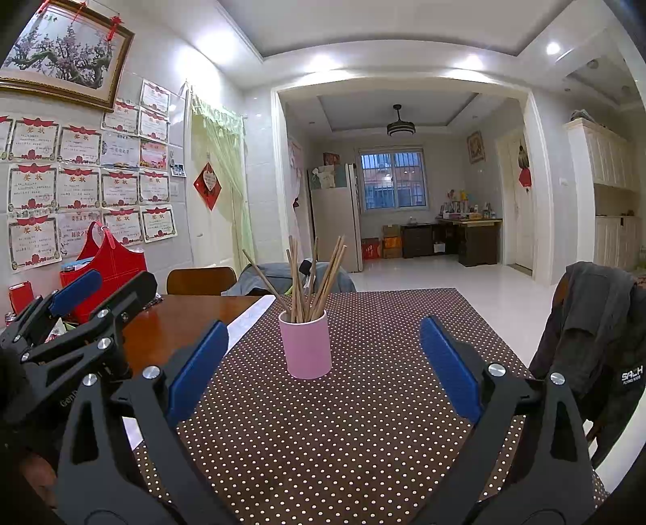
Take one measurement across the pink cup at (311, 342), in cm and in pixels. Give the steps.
Actual size ~ 7.7 cm
Endpoints: (283, 346), (329, 341)
Size in pixels = sqrt((329 - 283)**2 + (346 - 341)**2) = 46 px
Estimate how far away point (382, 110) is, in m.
3.530
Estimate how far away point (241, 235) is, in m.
2.440
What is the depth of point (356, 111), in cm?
361.1
